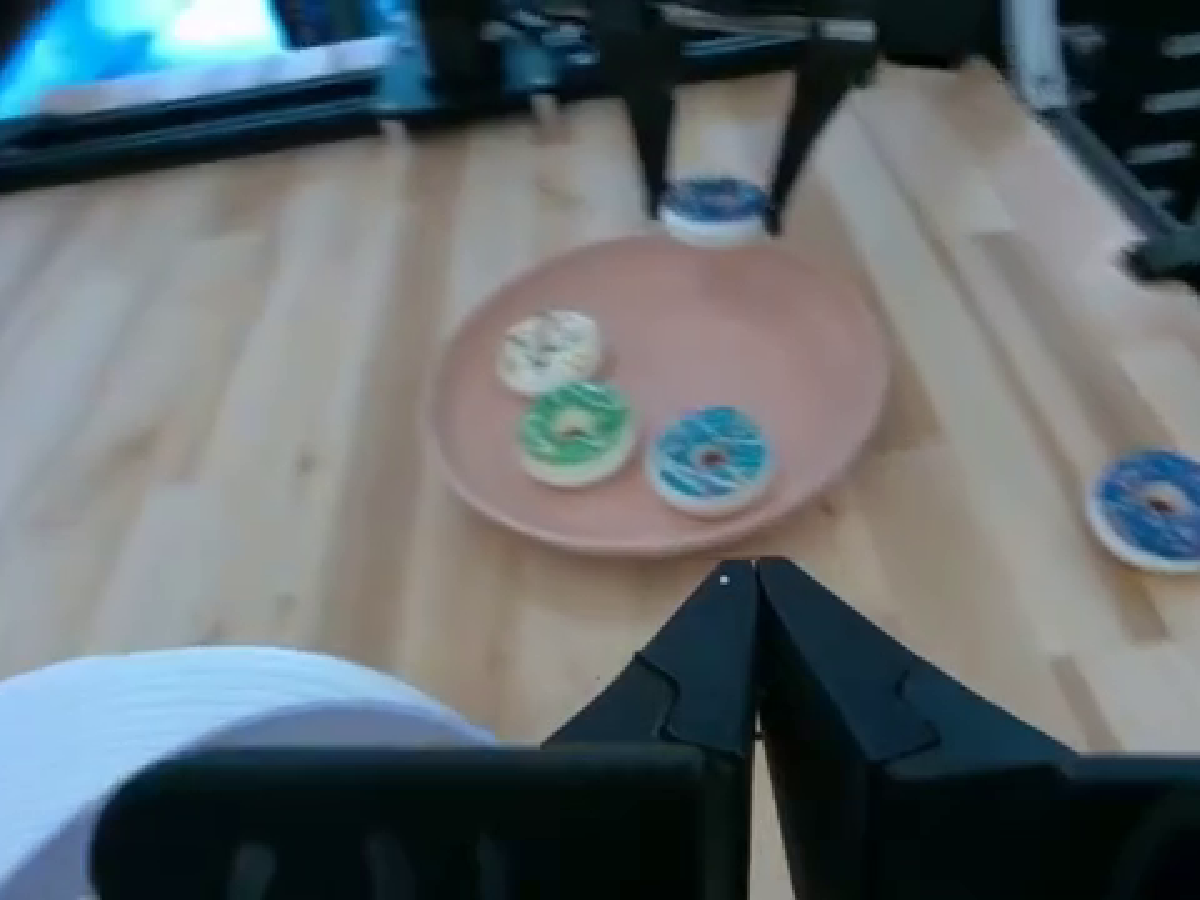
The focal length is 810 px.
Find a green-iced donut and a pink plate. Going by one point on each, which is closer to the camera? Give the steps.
Green-iced donut: at (576, 426), depth ≈ 33.4 cm
Pink plate: at (738, 328), depth ≈ 38.3 cm
Depths: 33.4 < 38.3
Closer: green-iced donut
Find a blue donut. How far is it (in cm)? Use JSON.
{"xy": [1171, 508], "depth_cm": 28.5}
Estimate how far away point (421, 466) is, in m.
0.357
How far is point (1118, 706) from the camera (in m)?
0.256
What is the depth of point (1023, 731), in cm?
6.2
